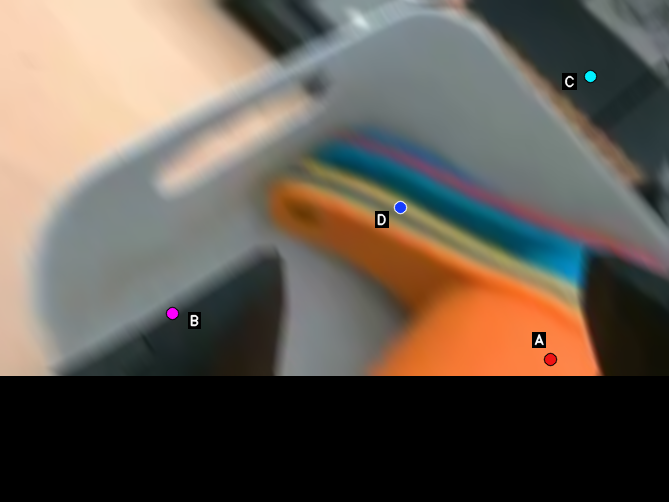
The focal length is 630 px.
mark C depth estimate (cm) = 173
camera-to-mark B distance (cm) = 8
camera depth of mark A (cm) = 16
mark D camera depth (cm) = 19
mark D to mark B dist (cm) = 11
